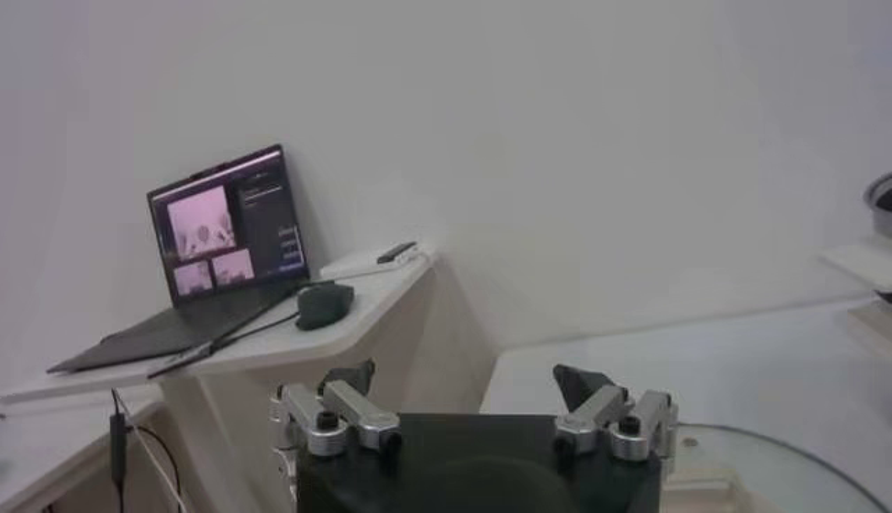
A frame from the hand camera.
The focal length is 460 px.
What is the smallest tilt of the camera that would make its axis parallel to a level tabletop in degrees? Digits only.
14

